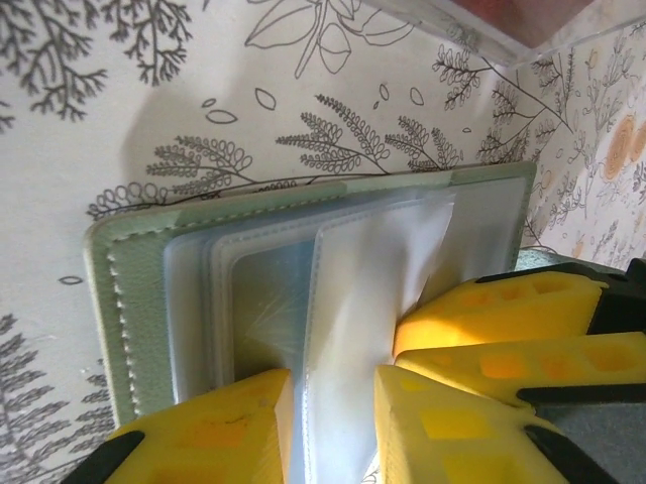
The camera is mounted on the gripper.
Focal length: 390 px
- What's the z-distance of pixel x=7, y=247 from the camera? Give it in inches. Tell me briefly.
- Pixel x=7, y=247 lies at roughly 2.4 in from the camera.
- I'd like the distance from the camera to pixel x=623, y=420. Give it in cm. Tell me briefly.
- The range from the camera to pixel x=623, y=420 is 7.8 cm.
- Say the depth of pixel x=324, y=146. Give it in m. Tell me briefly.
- In this image, the depth of pixel x=324, y=146 is roughly 0.093 m.
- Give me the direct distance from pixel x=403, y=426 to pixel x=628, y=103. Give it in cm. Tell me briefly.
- In the real scene, pixel x=403, y=426 and pixel x=628, y=103 are separated by 24.7 cm, point to point.
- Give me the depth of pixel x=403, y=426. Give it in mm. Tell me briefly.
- Measured from the camera, pixel x=403, y=426 is 66 mm away.
